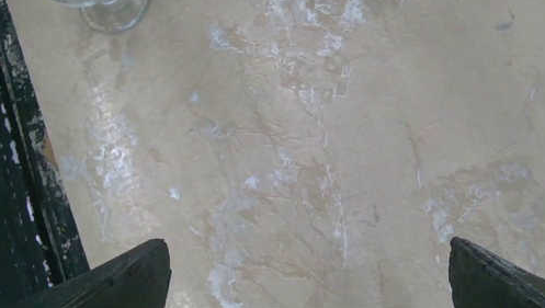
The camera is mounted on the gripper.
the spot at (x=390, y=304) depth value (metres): 0.293
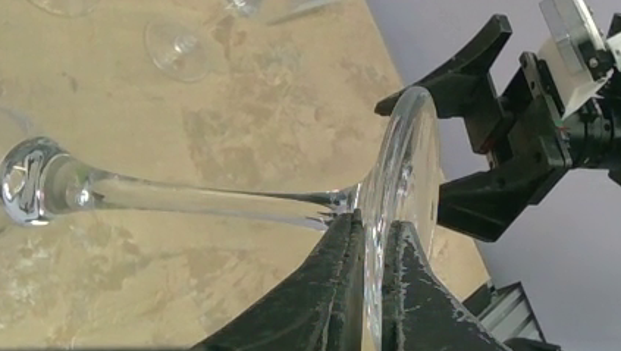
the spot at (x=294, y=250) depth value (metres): 0.622
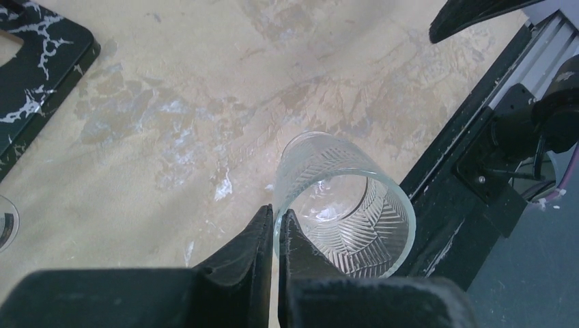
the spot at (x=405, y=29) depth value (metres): 0.414
